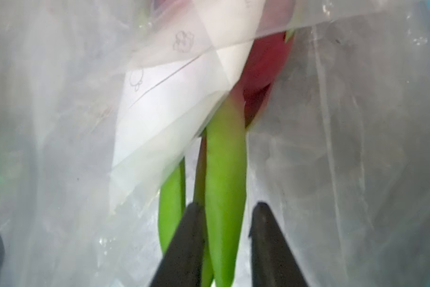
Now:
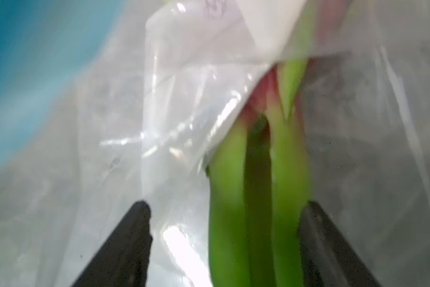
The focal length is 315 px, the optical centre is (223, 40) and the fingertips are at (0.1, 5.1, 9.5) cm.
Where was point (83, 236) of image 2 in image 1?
[80, 164]
